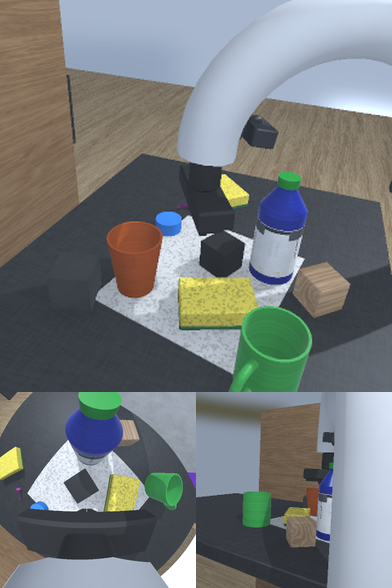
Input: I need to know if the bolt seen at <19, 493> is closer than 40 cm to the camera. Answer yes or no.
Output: yes
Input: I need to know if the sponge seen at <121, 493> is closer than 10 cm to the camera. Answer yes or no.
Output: no
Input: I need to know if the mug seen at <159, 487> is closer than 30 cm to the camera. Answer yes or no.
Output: yes
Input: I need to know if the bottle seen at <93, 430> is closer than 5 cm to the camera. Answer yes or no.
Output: no
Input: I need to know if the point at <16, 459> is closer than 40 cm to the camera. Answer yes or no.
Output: yes
